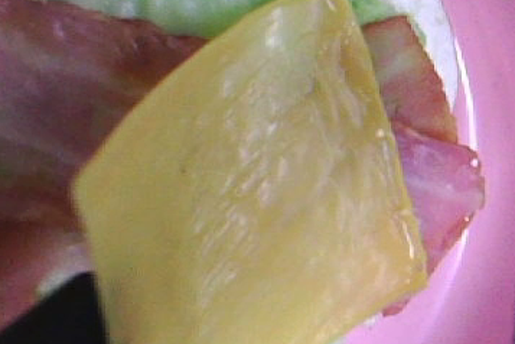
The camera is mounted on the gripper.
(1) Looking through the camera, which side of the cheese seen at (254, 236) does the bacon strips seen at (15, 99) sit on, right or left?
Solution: left
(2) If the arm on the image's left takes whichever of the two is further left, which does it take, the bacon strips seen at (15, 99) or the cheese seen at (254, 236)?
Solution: the bacon strips
